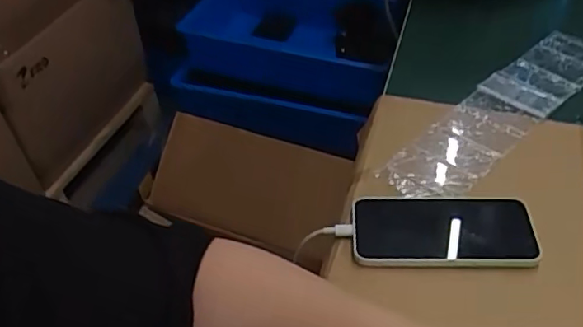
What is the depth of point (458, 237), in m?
0.48
